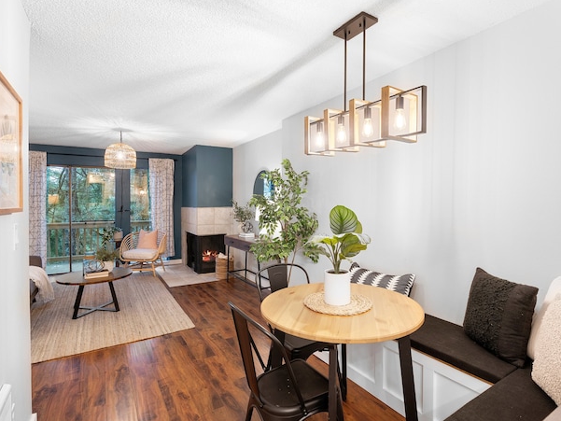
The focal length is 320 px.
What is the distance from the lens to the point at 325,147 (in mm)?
2005

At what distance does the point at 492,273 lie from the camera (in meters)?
1.95

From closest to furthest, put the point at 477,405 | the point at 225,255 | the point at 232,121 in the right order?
the point at 477,405 < the point at 232,121 < the point at 225,255

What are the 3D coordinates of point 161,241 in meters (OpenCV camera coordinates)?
(-2.25, 0.58, 6.06)

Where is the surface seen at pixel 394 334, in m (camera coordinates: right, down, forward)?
(0.50, 0.55, 1.40)

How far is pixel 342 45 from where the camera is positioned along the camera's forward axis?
2172 millimetres

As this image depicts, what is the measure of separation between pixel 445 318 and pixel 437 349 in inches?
19.0

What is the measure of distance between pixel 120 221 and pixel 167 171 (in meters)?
1.42

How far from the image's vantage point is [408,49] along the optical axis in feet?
7.36

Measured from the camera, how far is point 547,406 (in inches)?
51.3

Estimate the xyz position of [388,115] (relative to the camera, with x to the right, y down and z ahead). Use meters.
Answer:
(0.54, -0.47, 1.56)

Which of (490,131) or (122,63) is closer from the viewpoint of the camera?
(490,131)

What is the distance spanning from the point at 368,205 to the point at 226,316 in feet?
7.47

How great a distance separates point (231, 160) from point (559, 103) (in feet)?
18.1

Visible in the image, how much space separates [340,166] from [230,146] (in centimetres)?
360

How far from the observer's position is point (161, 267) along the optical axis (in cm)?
662

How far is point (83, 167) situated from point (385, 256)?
6194 millimetres

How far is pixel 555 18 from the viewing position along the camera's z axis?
1663mm

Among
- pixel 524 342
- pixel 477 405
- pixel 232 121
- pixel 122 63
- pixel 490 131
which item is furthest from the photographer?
pixel 232 121

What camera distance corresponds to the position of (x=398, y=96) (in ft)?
5.10

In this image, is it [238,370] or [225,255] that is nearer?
[238,370]

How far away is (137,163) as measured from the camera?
264 inches

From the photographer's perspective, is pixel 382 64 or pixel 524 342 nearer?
pixel 524 342
